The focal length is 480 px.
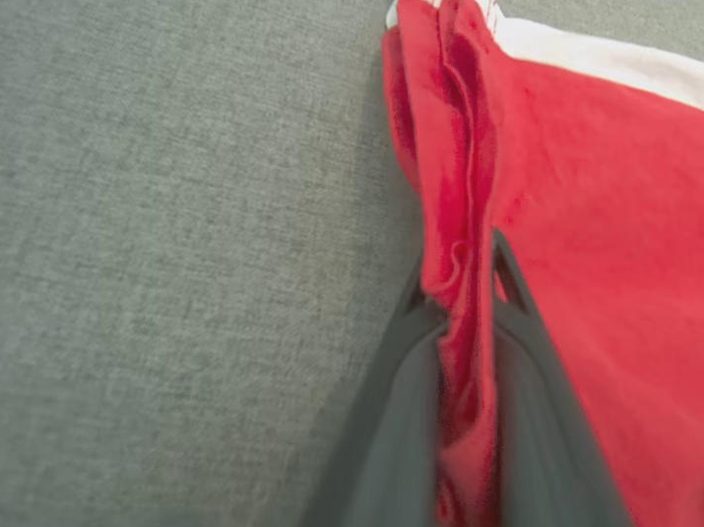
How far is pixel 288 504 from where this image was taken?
0.100m

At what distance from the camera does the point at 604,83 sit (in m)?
0.155

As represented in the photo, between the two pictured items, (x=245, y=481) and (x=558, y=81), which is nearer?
(x=245, y=481)

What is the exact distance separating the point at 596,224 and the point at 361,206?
6.9cm

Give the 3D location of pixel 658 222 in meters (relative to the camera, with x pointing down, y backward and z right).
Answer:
(-0.012, -0.134, 0.095)

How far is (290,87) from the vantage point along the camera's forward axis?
0.436ft

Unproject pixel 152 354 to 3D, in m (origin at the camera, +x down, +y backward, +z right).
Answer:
(0.017, -0.103, -0.038)

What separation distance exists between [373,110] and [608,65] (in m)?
0.098

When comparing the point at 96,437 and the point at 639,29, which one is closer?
the point at 96,437

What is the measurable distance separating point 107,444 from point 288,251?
49 mm

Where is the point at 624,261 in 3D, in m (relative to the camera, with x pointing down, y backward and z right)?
(0.000, -0.127, 0.079)

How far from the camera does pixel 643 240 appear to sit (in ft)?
0.430

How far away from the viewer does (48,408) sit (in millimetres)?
98

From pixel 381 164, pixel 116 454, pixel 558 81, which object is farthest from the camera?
pixel 558 81

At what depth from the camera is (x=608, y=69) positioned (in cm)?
16.0

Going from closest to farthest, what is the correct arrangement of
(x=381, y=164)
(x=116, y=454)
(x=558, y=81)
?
(x=116, y=454), (x=381, y=164), (x=558, y=81)

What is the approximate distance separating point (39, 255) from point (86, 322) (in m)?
0.017

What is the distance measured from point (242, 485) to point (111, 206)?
0.063 meters

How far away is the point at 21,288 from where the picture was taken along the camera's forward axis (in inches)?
4.07

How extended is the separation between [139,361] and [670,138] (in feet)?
0.556

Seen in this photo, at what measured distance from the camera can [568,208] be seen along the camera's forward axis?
5.06 inches

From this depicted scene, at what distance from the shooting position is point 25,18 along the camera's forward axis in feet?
0.412
